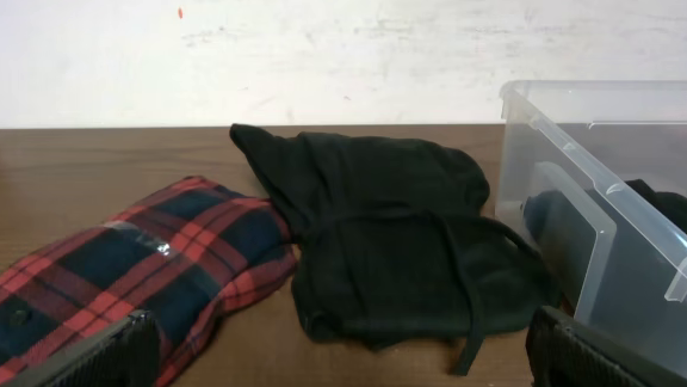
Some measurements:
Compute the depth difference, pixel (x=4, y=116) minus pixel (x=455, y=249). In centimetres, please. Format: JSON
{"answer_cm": 30.4}

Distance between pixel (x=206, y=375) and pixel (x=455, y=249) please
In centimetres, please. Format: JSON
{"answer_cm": 19.2}

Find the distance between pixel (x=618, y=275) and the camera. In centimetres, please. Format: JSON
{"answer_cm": 22.6}

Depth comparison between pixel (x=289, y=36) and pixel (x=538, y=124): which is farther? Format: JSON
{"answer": "pixel (x=289, y=36)"}

